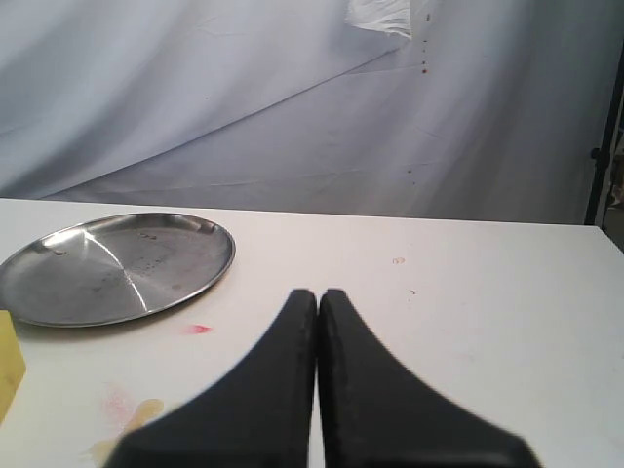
the tan-brown spill seen at (150, 409) side relative to gripper (left/right):
left
Vertical direction from the tool axis to the tan-brown spill seen at (150, 409) in wrist view:
down
the tan-brown spill seen at (150, 409) distance along gripper axis (millimetres):
204
